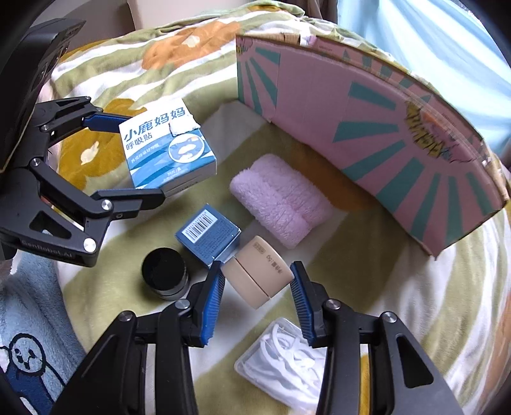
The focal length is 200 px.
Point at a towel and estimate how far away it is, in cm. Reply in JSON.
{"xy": [281, 198], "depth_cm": 14.1}
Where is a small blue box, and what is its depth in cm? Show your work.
Position in the image: (209, 234)
Opposite edges: (193, 255), (226, 218)
Size in the image = sqrt((226 - 193)**2 + (255 - 218)**2) = 50 px
Actual size ~ 3.5 cm
Distance = focal length * actual size / size in the image = 200 * 3.5 / 50 = 14.0 cm
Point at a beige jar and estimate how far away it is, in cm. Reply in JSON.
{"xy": [259, 275], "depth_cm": 9.7}
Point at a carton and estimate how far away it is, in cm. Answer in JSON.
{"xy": [383, 137], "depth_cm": 10.7}
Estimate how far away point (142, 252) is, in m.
0.158
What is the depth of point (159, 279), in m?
0.117
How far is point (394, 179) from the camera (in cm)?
11.9
